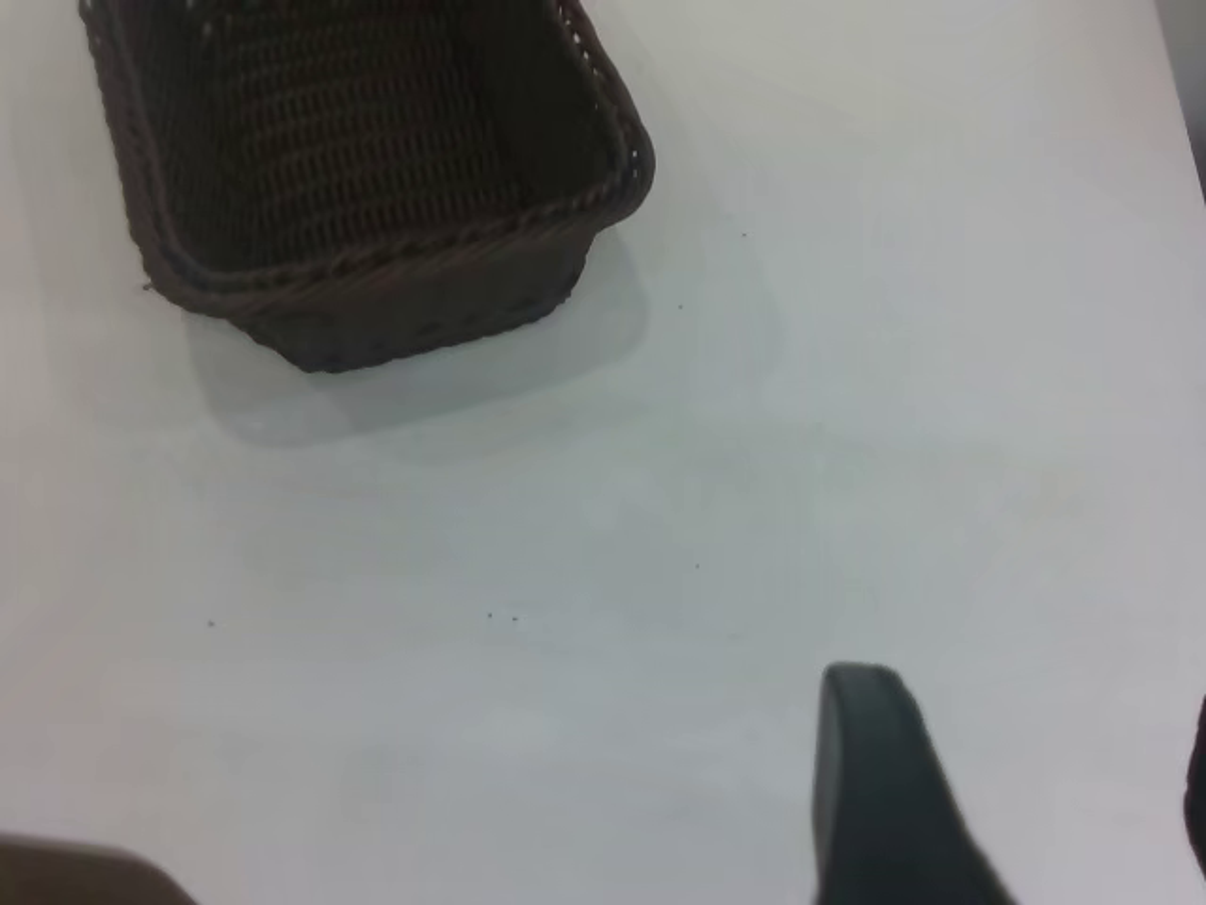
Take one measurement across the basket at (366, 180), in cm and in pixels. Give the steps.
True size: about 19.4 cm
Opposite edges: (123, 185), (649, 185)
Size in the image = 649 - 123 = 526 px
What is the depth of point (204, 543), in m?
0.47
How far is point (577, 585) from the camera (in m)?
0.47
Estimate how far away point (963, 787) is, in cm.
44.1
